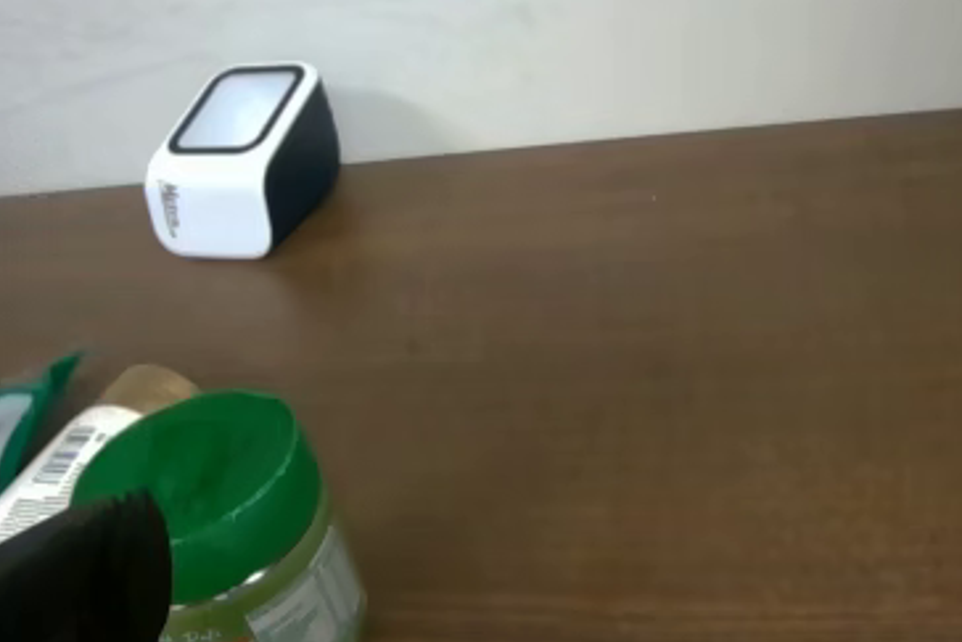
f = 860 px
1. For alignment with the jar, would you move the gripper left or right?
left
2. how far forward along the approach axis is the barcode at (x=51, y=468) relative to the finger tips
about 17.9 cm
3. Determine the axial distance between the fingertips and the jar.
about 10.6 cm
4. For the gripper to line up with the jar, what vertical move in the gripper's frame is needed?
12.2 cm down
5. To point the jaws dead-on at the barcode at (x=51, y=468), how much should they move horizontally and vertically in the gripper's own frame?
19.1 cm left, 13.9 cm down
